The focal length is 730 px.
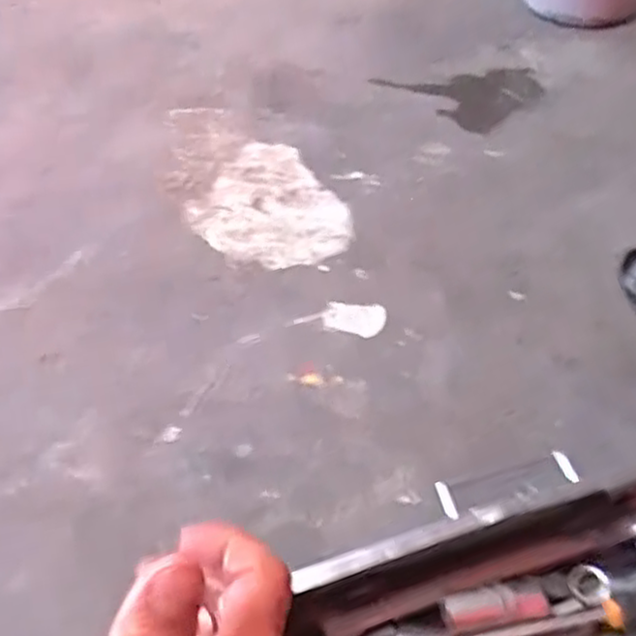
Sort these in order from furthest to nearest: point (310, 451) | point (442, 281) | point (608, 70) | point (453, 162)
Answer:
point (608, 70) > point (453, 162) > point (442, 281) > point (310, 451)

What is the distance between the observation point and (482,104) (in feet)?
3.199

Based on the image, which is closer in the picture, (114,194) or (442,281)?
(442,281)

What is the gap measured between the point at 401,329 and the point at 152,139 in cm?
49.2

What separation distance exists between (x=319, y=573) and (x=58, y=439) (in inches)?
13.02

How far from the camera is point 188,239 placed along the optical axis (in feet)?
2.787

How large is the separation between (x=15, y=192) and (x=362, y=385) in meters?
0.567

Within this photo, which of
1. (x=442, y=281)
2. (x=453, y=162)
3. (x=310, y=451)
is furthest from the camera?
(x=453, y=162)

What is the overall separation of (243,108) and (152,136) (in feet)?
0.434

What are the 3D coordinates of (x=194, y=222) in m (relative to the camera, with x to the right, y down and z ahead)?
(-0.148, -0.116, 0.879)

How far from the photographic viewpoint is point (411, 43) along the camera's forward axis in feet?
3.554

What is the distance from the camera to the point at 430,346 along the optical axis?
720mm

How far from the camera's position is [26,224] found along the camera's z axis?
910mm

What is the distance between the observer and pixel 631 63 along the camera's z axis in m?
0.992

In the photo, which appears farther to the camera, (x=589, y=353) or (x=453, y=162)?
(x=453, y=162)

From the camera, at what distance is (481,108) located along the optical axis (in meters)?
0.961

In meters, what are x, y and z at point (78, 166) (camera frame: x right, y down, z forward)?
(-0.322, -0.206, 0.988)

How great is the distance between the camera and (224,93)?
39.96 inches

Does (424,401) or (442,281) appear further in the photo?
(442,281)

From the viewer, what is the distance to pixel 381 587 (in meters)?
0.517

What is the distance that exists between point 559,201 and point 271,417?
16.46 inches

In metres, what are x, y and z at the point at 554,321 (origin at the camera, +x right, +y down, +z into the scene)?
(0.233, 0.003, 0.713)

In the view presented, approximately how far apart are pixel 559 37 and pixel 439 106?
0.857 ft
